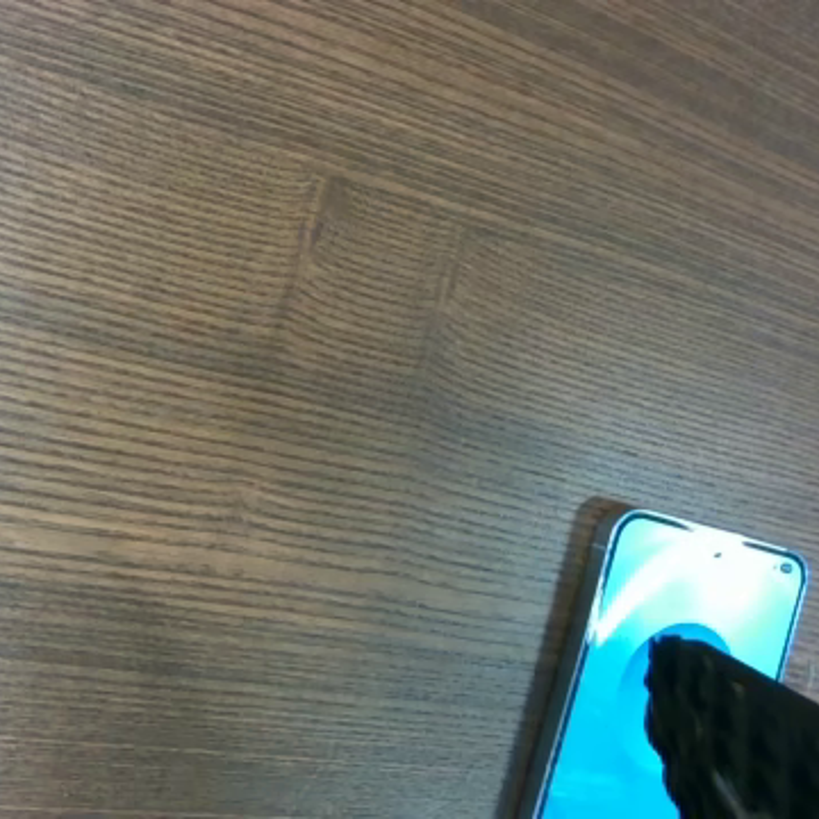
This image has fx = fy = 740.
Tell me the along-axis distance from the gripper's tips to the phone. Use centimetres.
8.8cm
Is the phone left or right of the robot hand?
Right
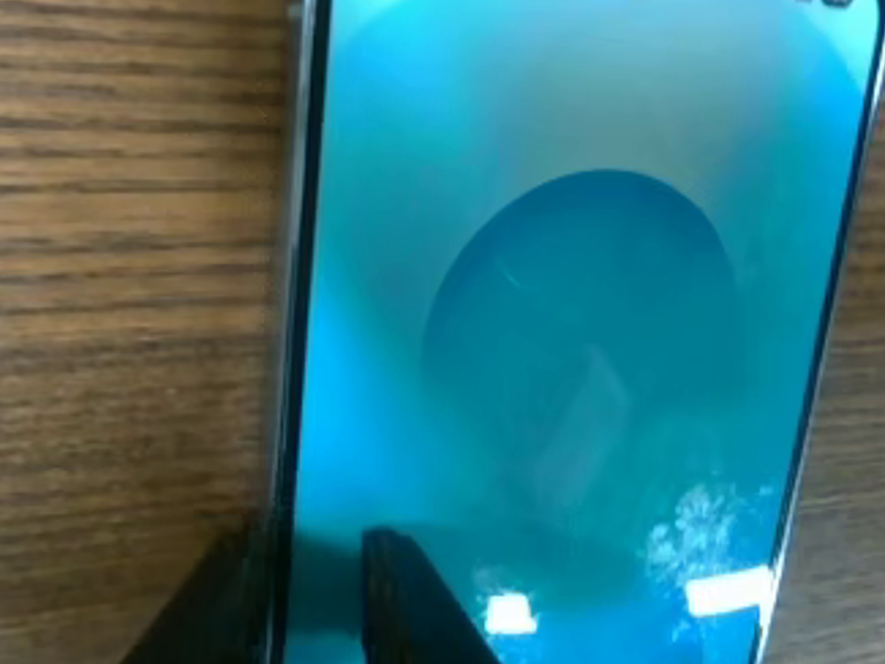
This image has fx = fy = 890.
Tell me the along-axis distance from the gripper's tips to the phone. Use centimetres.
1.3cm
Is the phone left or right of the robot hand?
Right
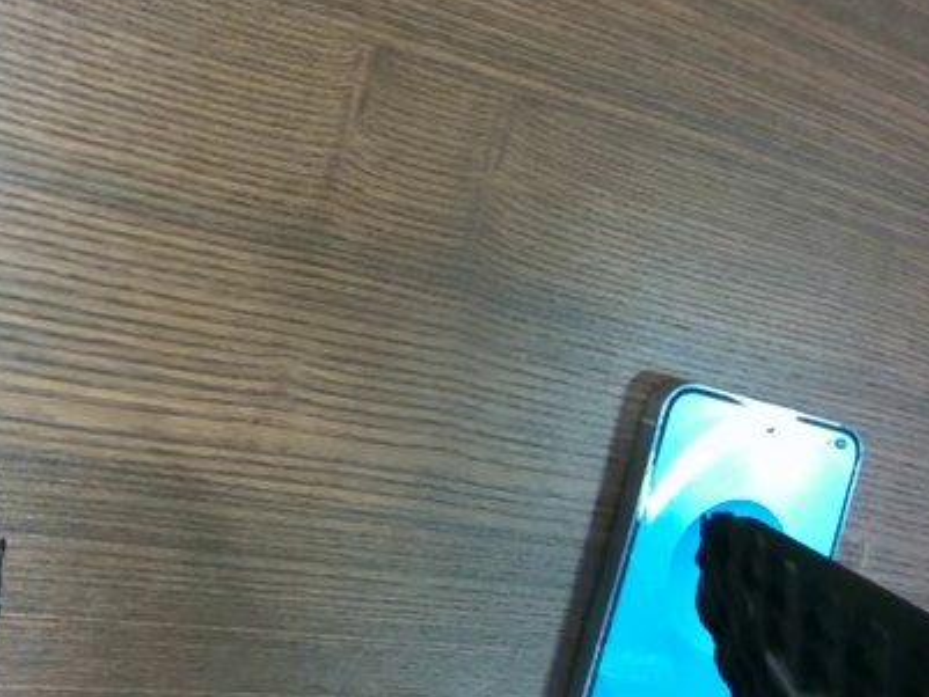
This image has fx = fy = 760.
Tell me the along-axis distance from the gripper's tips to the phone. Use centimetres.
8.9cm
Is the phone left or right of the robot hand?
Right
